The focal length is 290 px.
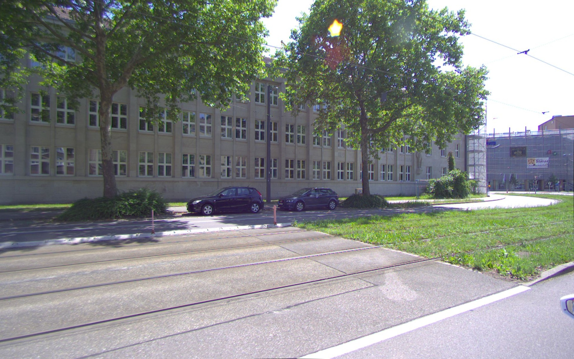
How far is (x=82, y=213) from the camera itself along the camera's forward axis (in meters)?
13.0

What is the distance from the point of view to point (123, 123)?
27287mm

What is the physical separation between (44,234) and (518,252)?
12.6 m

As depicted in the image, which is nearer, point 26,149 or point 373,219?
point 373,219

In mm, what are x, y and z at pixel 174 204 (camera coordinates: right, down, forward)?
(-7543, 1457, 19418)

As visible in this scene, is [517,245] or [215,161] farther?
[215,161]

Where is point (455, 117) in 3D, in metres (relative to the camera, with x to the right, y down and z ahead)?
(12.00, -4.47, 21.29)

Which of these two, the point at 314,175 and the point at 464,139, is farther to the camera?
the point at 464,139

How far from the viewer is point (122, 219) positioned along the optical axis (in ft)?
43.5

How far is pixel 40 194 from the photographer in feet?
65.5

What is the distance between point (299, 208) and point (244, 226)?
27.2ft

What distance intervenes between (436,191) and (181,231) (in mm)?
31242

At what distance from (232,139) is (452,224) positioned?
2065 cm

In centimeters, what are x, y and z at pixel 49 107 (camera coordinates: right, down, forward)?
(-1669, -496, 2051)

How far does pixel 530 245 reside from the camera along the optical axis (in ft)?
22.0

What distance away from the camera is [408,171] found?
3919 centimetres

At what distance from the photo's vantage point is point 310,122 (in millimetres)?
30917

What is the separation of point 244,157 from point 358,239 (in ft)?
69.7

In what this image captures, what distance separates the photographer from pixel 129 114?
74.6 feet

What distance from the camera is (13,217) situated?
1294 cm

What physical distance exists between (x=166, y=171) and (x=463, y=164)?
112ft

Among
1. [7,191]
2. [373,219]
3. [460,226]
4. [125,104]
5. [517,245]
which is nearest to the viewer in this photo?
[517,245]

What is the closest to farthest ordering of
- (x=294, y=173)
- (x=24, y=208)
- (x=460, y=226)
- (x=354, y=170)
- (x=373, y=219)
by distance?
1. (x=460, y=226)
2. (x=373, y=219)
3. (x=24, y=208)
4. (x=294, y=173)
5. (x=354, y=170)
